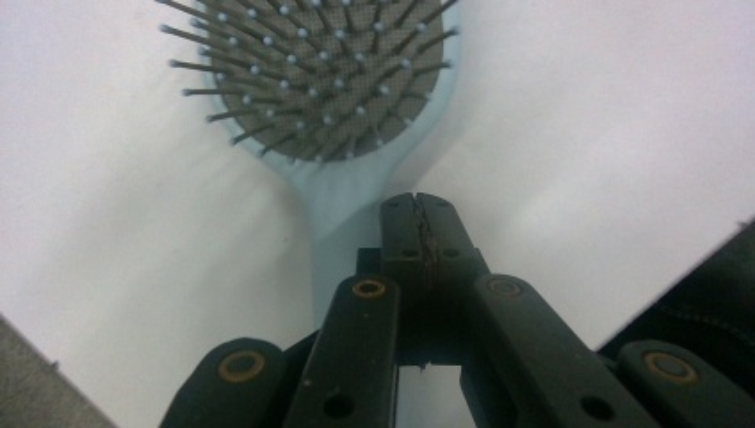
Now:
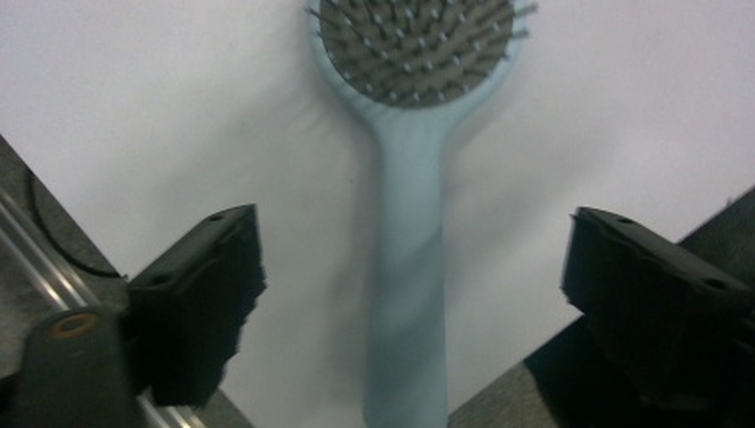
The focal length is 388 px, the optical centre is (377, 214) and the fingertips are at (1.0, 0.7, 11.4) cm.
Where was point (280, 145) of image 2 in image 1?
[201, 205]
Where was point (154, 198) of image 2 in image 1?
[74, 274]
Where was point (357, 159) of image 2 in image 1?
[288, 215]
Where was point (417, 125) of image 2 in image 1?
[342, 179]
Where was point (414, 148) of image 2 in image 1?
[340, 208]
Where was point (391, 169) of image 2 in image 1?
[319, 232]
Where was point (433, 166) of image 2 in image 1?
[368, 223]
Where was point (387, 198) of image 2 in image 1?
[318, 265]
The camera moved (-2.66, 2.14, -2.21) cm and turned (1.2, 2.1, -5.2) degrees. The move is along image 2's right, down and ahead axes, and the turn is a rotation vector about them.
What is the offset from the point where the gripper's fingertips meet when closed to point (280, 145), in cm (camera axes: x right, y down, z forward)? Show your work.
Same point in image 1: (201, 205)
Lens distortion: small
Without the rotation = (201, 205) rotated by (-1.2, -2.1, 5.2) degrees = (185, 196)
Shift in x = 185 - 280 = -95 px
Pixels from centre = 185 - 377 = -192 px
Depth = (focal length * move right - pixels from centre * move ahead) / shift = (388 * (-2.66) - (-192) * (-2.21)) / (-95) = (-1032.08 - 424.32) / (-95) = -1456.4 / (-95) = 15.3 cm
Right of the camera = (x - centre x) * depth / focal length = (280 - 377) * 15.3 / 388 = -3.8 cm
Down from the camera = (y - centre y) * depth / focal length = (145 - 214) * 15.3 / 388 = -2.7 cm
Offset = (right, down, depth) - fingertips = (-3.8, -2.7, 15.3) - (1.0, 0.7, 11.4) = (-4.8, -3.4, 3.9) cm
Would the fingertips close on that exact spot? no
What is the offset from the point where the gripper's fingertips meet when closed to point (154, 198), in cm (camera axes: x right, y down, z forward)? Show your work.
Same point in image 1: (74, 274)
Lens distortion: small
Without the rotation = (74, 274) rotated by (-1.2, -2.1, 5.2) degrees = (45, 255)
Shift in x = 45 - 154 = -109 px
Pixels from centre = 45 - 377 = -332 px
Depth = (focal length * move right - pixels from centre * move ahead) / shift = (388 * (-2.66) - (-332) * (-2.21)) / (-109) = (-1032.08 - 733.72) / (-109) = -1765.8 / (-109) = 16.2 cm
Right of the camera: about -9.5 cm
Down from the camera: about -0.7 cm
Offset = (right, down, depth) - fingertips = (-9.5, -0.7, 16.2) - (1.0, 0.7, 11.4) = (-10.5, -1.4, 4.8) cm
Would the fingertips close on that exact spot? no
